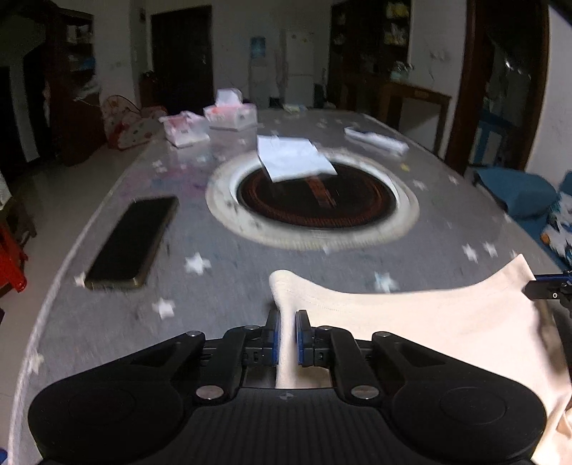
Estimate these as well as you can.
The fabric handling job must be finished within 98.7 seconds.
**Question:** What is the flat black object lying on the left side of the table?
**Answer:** a smartphone or similar flat device

**Question:** Is the separation between the remote near 375,141 and the camera under 40 cm?
**Answer:** Nope.

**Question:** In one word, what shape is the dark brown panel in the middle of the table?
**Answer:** round

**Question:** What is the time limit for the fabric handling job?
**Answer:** 98.7 seconds

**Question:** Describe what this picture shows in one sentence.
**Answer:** A black gripper is in front of a cream piece of fabric at a grey table with a white pattern, with a dark panel, a folded white sheet and a few small items further back in a room.

